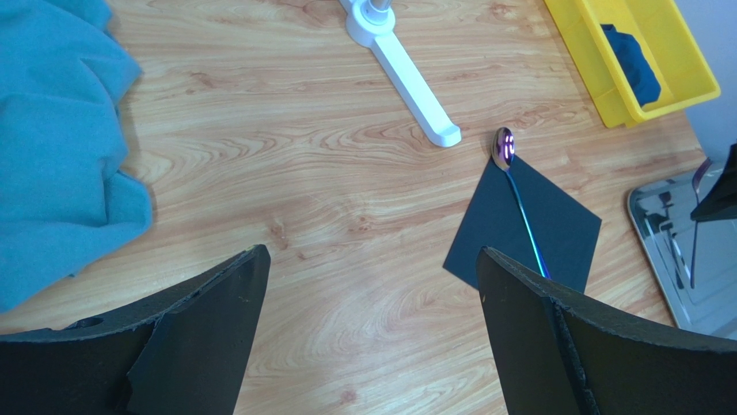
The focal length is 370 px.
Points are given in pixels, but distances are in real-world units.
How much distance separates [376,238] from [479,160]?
0.185 metres

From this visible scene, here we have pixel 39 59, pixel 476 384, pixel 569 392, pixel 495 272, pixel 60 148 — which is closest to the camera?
pixel 569 392

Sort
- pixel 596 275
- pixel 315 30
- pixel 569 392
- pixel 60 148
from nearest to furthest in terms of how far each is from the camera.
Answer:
pixel 569 392
pixel 60 148
pixel 315 30
pixel 596 275

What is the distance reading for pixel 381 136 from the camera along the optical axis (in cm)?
44.6

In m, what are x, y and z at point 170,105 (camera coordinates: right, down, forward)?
(-0.202, -0.105, 0.369)

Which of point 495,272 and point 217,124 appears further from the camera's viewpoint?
point 217,124

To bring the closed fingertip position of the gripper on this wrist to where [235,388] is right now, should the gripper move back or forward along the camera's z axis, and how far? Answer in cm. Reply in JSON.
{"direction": "back", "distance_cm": 3.3}

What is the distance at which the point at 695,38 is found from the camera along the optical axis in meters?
0.694

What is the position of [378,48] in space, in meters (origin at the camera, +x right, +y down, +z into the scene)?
(0.005, -0.200, 0.458)

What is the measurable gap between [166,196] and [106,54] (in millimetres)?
134

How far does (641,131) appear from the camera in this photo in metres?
0.631

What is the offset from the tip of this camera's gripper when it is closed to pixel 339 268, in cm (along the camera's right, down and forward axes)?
(-3.5, 4.0, 23.7)

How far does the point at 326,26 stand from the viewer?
0.460m

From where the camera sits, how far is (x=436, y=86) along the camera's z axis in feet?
1.628

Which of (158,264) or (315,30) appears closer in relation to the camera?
(158,264)

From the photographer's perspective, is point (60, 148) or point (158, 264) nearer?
point (60, 148)

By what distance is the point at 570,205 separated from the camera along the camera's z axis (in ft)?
1.726

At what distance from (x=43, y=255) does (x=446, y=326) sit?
361mm

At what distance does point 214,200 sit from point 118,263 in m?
0.095

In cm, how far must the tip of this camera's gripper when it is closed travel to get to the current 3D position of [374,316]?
25.3

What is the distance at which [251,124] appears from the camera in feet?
1.292

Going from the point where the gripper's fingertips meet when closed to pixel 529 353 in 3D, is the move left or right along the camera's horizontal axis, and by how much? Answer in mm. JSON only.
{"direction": "right", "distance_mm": 42}

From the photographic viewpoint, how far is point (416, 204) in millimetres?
438

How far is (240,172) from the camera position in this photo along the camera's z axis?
37.7 cm

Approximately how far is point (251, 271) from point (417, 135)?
0.367 meters

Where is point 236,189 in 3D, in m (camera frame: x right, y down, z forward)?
(-0.136, -0.022, 0.371)

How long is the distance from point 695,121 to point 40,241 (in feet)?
3.272
